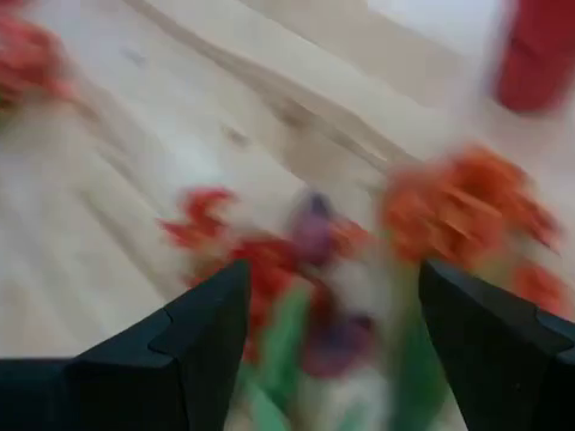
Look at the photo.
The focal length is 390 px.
[INFO] more distant of the spot at pixel (380, 229) / the spot at pixel (165, 44): the spot at pixel (165, 44)
[INFO] the spot at pixel (489, 225) depth: 17.0 centimetres
[INFO] measured depth of the spot at pixel (232, 363): 8.6 centimetres
[INFO] range to the spot at pixel (377, 241): 24.3 centimetres
[INFO] direct distance the spot at pixel (489, 225)–the spot at pixel (500, 110): 10.1 centimetres
[INFO] depth of the spot at pixel (500, 110): 23.1 centimetres
